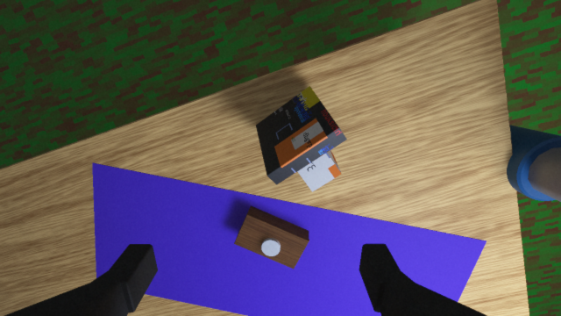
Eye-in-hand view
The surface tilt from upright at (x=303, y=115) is 26°.
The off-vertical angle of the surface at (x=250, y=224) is 90°.
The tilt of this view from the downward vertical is 17°.
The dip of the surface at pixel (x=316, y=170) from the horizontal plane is 0°.
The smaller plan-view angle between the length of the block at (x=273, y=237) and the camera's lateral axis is 24°.
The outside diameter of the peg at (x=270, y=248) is 1 in.
